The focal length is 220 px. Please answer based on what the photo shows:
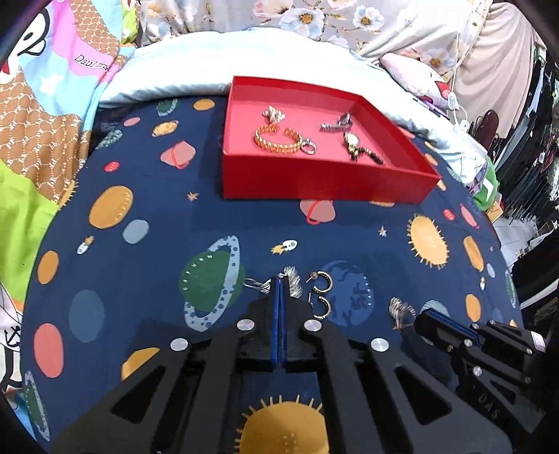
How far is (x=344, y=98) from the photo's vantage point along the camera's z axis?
33.4cm

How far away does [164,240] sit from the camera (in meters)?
0.152

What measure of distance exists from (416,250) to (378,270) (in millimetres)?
63

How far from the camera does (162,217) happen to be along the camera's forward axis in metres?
0.163

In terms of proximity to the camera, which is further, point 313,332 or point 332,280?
point 332,280

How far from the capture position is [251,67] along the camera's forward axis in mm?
360

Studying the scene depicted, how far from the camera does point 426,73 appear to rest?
2.093 ft

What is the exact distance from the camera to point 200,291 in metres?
0.136

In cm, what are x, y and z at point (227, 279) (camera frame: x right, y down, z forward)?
(-3.6, 3.7, 14.5)

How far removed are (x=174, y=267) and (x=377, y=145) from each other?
329 mm

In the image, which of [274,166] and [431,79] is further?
[431,79]

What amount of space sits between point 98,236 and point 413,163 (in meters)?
0.365

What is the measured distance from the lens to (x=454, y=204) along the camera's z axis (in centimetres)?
26.7

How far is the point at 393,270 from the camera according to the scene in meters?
0.173

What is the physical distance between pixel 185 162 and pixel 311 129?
183mm

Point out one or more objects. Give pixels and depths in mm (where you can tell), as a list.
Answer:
- red tray (325,182): 183 mm
- silver filigree earring (293,279)

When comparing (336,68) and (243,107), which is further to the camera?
(336,68)

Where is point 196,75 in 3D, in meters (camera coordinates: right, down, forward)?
(-0.150, -0.274, 0.296)
